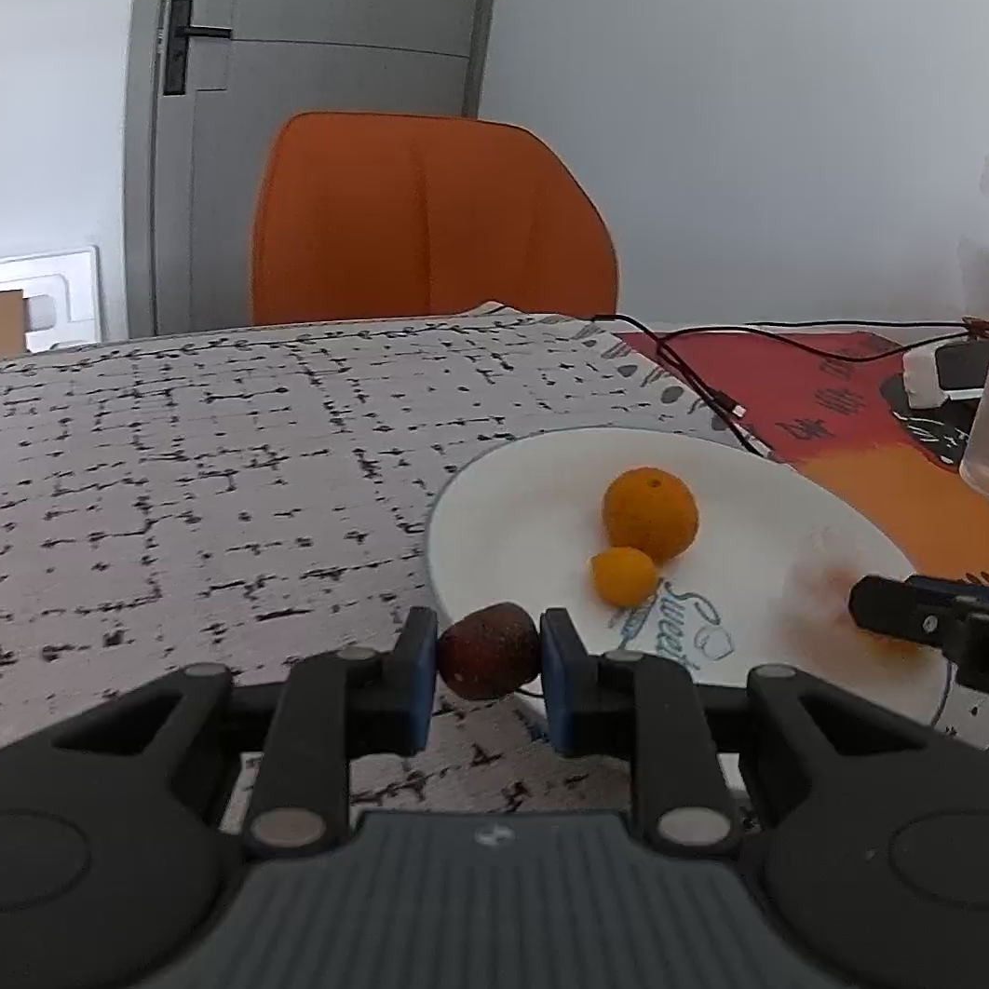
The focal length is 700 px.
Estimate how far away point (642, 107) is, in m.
1.145
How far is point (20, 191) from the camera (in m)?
1.213
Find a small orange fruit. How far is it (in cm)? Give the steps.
Location: (651, 516)
Edges: (605, 494), (697, 531)
Size in the image = √((697 - 605)² + (531 - 494)²) = 99 px
Real size ≈ 4.2 cm
Depth = focal length × real size / size in the image = 700 × 4.2 / 99 = 29.7 cm
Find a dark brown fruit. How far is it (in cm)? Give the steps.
Location: (491, 651)
Edges: (470, 615), (509, 693)
Size in the image = √((509 - 470)² + (693 - 615)²) = 87 px
Real size ≈ 1.7 cm
Depth = focal length × real size / size in the image = 700 × 1.7 / 87 = 13.7 cm
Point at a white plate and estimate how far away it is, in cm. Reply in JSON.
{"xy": [750, 596], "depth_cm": 28.0}
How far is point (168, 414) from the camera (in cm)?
35.4
